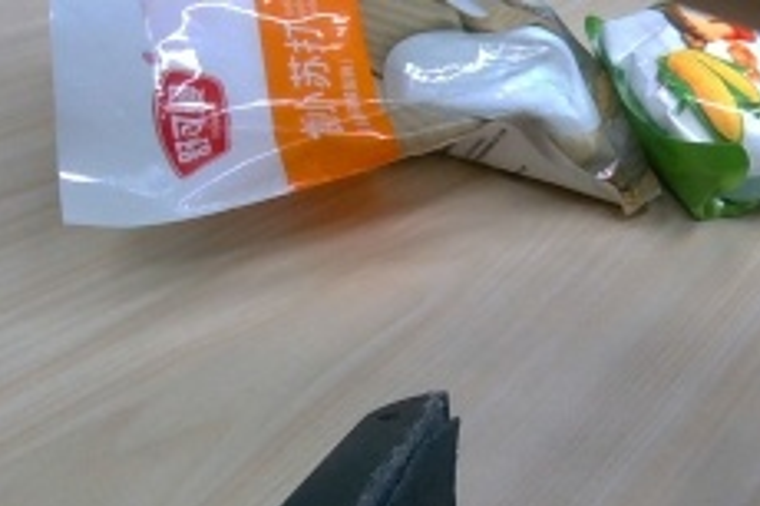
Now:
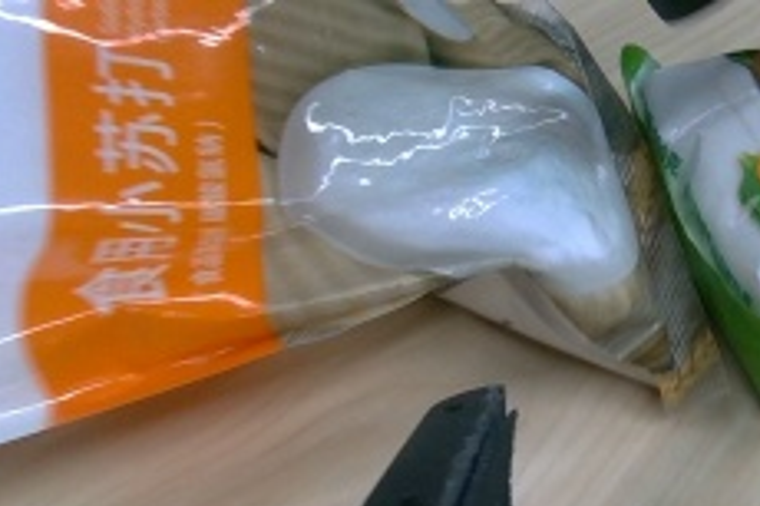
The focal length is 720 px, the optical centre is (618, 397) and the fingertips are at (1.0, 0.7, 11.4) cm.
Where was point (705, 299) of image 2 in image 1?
[645, 149]
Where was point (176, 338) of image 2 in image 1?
[350, 155]
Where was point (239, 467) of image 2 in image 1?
[377, 245]
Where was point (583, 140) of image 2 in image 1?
[561, 61]
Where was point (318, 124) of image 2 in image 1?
[404, 60]
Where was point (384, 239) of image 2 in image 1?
[450, 108]
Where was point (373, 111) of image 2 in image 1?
[434, 53]
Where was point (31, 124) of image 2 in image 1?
[256, 63]
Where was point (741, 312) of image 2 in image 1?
[662, 140]
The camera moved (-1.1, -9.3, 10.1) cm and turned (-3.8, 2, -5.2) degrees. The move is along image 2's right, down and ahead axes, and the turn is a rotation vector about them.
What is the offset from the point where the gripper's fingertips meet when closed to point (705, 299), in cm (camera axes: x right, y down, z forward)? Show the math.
In image 1: (645, 149)
Lens distortion: small
With the camera's turn undone = (645, 149) rotated by (3.8, -2, 5.2) degrees = (645, 97)
Shift in y = 97 - 299 = -202 px
Pixels from centre = 97 - 397 = -300 px
Depth = (focal length × move down - pixels from centre × move ahead) / shift = (720 × (-9.3) - (-300) × 10.1) / (-202) = (-6696 - (-3030)) / (-202) = -3666 / (-202) = 18.1 cm
Right of the camera = (x - centre x) × depth / focal length = (705 - 618) × 18.1 / 720 = 2.2 cm
Down from the camera = (y - centre y) × depth / focal length = (299 - 397) × 18.1 / 720 = -2.5 cm
Offset = (right, down, depth) - fingertips = (2.2, -2.5, 18.1) - (1.0, 0.7, 11.4) = (1.2, -3.2, 6.7) cm
Between the fingers? no
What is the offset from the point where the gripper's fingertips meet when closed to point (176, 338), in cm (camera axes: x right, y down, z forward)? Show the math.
In image 1: (350, 155)
Lens distortion: small
With the camera's turn undone = (350, 155) rotated by (3.8, -2, 5.2) degrees = (340, 71)
Shift in y = 71 - 338 = -267 px
Pixels from centre = 71 - 397 = -326 px
Depth = (focal length × move down - pixels from centre × move ahead) / shift = (720 × (-9.3) - (-326) × 10.1) / (-267) = (-6696 - (-3292.6)) / (-267) = -3403.4 / (-267) = 12.7 cm
Right of the camera = (x - centre x) × depth / focal length = (176 - 618) × 12.7 / 720 = -7.8 cm
Down from the camera = (y - centre y) × depth / focal length = (338 - 397) × 12.7 / 720 = -1.0 cm
Offset = (right, down, depth) - fingertips = (-7.8, -1.0, 12.7) - (1.0, 0.7, 11.4) = (-8.8, -1.7, 1.3) cm
Between the fingers? no
